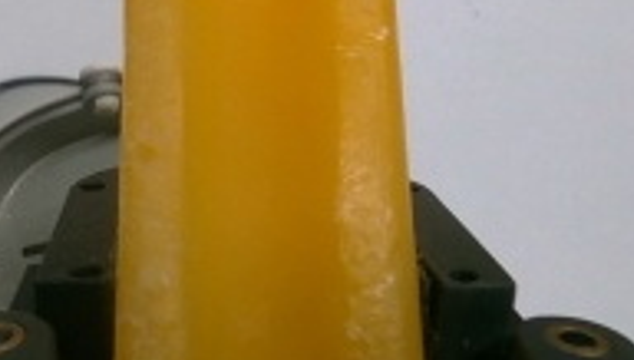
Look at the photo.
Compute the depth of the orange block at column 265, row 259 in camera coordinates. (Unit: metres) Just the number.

0.076

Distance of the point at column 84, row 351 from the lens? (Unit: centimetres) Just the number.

7.9

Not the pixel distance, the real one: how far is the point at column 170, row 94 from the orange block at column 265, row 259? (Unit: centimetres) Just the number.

2.1

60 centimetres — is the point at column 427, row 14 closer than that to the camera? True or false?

true

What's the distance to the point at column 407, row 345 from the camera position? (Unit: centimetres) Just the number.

7.6

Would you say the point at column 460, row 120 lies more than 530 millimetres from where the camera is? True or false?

false

